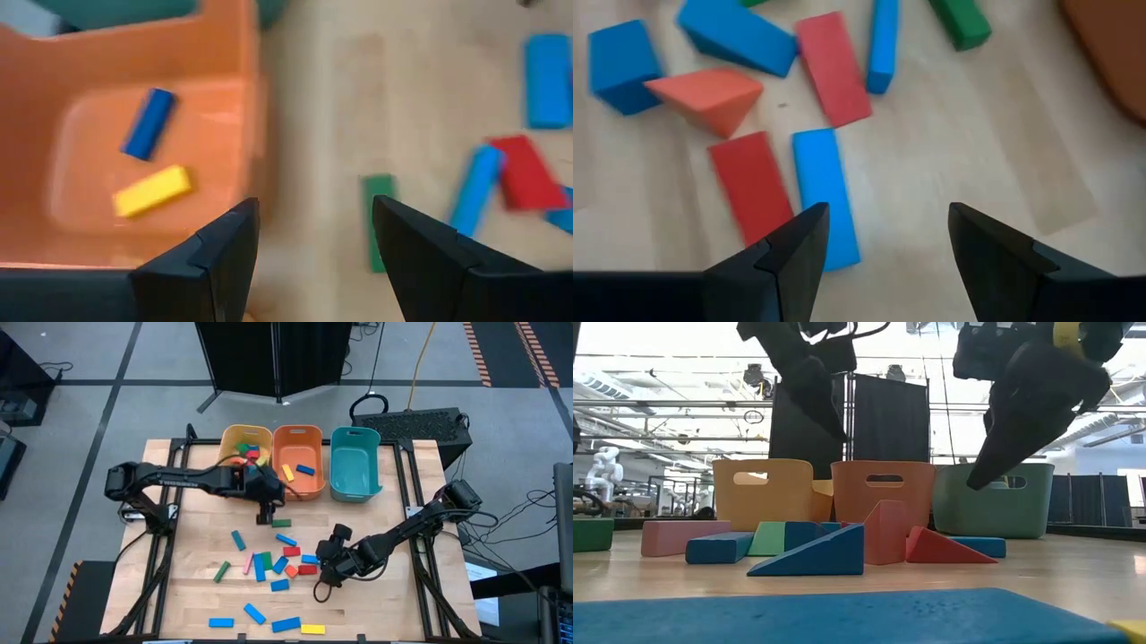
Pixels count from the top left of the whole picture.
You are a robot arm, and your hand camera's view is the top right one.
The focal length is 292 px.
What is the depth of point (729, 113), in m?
0.15
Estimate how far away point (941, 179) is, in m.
0.18
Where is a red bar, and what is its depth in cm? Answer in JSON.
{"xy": [752, 183], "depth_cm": 14.9}
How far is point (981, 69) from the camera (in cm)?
20.7
